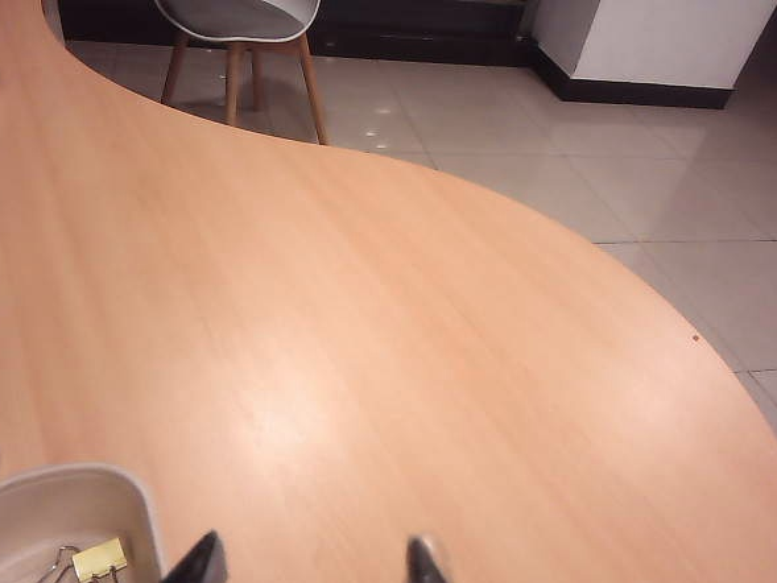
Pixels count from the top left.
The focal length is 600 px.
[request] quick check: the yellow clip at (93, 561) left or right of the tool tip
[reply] That's left.
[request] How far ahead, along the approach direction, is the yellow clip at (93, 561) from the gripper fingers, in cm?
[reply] Still 14.8 centimeters.
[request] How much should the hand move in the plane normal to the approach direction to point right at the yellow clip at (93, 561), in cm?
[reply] You'd move 14.6 centimeters to the left and 21.0 centimeters down.
